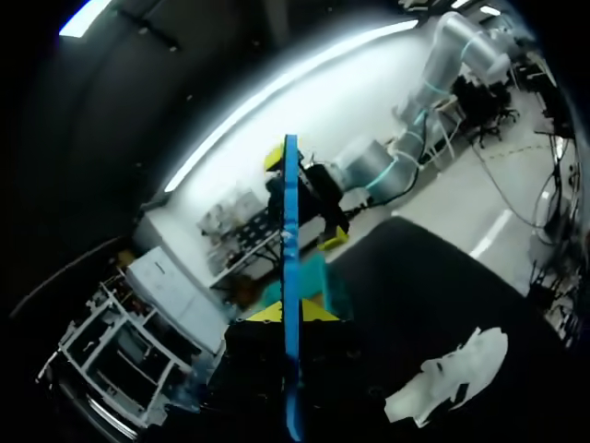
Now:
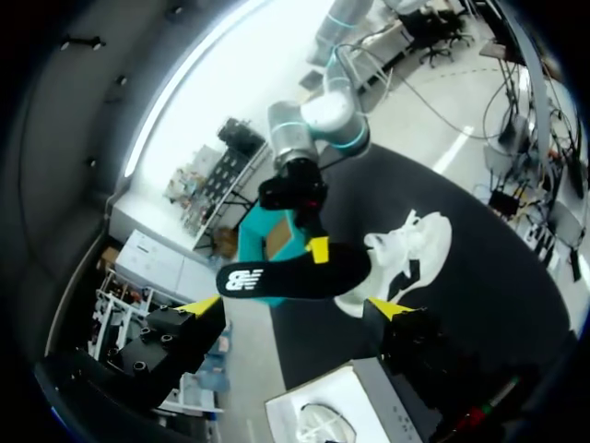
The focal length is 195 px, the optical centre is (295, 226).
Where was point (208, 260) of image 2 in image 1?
[222, 304]
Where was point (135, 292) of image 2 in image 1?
[138, 303]
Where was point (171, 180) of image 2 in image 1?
[208, 213]
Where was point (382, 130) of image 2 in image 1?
[425, 211]
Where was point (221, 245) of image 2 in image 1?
[239, 294]
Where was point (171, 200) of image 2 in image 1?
[203, 232]
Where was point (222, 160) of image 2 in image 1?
[263, 211]
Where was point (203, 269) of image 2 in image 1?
[213, 311]
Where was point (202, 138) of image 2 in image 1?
[250, 183]
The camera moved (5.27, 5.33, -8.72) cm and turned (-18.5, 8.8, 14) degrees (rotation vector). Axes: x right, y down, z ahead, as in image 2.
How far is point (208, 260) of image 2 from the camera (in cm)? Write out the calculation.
Match in image 1: (222, 304)
Lens distortion: too large to triangulate
Depth ≈ 321.5 cm
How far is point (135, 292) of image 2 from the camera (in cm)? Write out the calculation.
Match in image 1: (138, 303)
Lens distortion: too large to triangulate
Depth ≈ 205.3 cm
